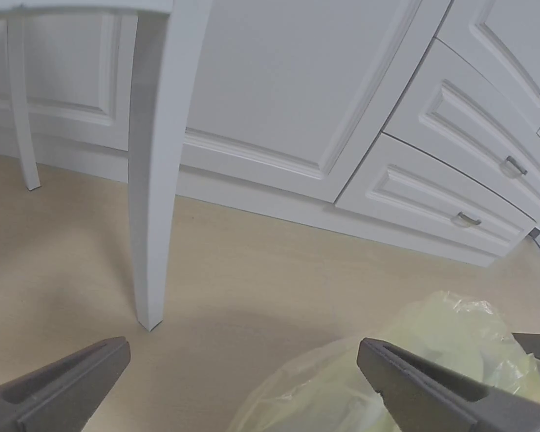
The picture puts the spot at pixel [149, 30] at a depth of nine centimetres.
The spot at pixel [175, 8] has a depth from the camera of nine centimetres.
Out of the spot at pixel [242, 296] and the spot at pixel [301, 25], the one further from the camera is the spot at pixel [242, 296].
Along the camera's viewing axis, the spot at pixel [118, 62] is thirty-one centimetres out.
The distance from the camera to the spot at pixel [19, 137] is twenty-nine centimetres.
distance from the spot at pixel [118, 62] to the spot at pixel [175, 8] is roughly thirty-three centimetres
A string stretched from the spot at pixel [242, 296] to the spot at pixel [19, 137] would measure forty-seven centimetres.
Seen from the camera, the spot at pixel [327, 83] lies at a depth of thirty-six centimetres.
